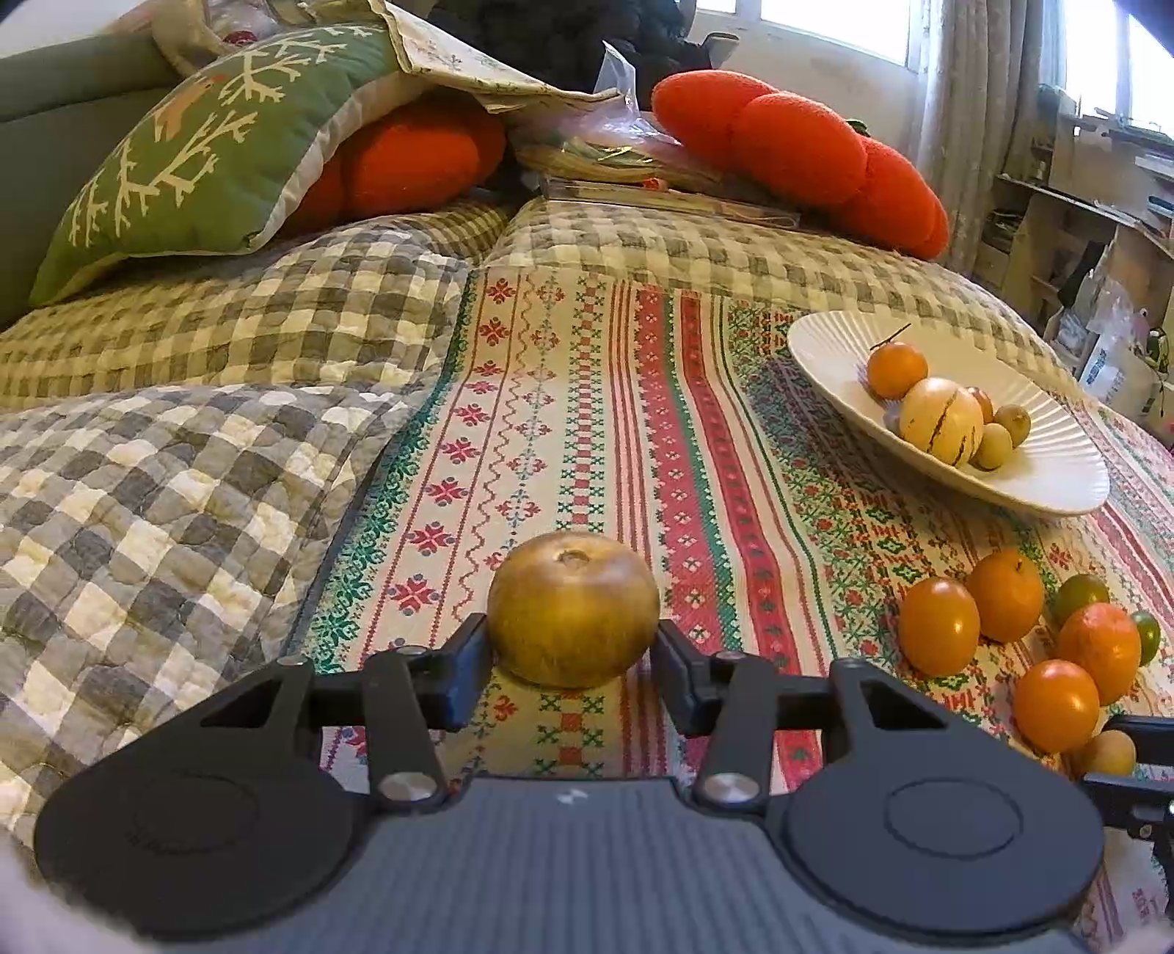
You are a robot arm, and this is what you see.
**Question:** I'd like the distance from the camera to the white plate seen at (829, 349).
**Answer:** 29.3 centimetres

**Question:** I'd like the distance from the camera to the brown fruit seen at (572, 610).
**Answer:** 13.5 centimetres

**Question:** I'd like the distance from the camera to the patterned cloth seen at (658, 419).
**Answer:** 28.5 centimetres

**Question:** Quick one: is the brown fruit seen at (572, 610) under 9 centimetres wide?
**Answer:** Yes

